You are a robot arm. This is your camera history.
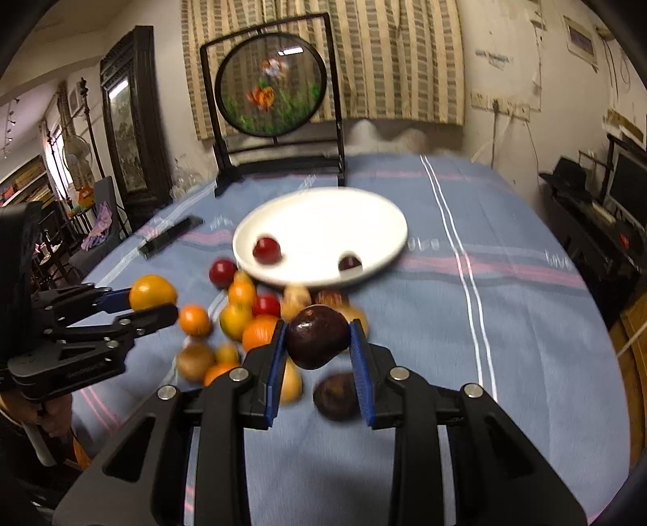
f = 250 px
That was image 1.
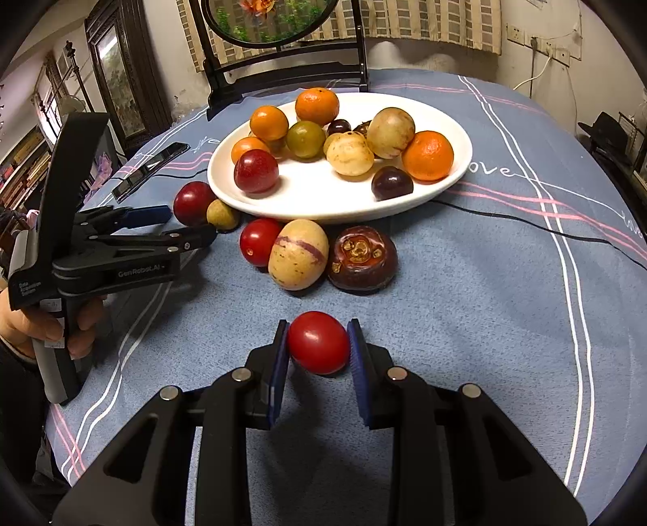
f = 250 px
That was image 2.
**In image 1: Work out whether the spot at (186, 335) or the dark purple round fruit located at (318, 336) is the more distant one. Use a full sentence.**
Of the spot at (186, 335) and the dark purple round fruit located at (318, 336), the one sitting further away is the spot at (186, 335).

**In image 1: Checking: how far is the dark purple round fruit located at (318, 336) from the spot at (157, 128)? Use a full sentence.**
The real-world distance between the dark purple round fruit located at (318, 336) and the spot at (157, 128) is approximately 183.6 cm.

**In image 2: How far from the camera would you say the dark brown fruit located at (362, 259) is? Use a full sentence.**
In camera coordinates, the dark brown fruit located at (362, 259) has a depth of 13.4 cm.

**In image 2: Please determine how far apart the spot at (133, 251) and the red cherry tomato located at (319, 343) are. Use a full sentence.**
Measured point to point, the spot at (133, 251) and the red cherry tomato located at (319, 343) are 11.3 cm apart.

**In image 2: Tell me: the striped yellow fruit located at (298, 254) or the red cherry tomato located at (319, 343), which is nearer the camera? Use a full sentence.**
Comparing how far the striped yellow fruit located at (298, 254) and the red cherry tomato located at (319, 343) are from the camera, the nearer is the red cherry tomato.

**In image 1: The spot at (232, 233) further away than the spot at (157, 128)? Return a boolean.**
false

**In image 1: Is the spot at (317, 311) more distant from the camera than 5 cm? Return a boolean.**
true

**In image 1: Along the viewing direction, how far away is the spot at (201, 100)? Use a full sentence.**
The range from the camera to the spot at (201, 100) is 108.7 cm.

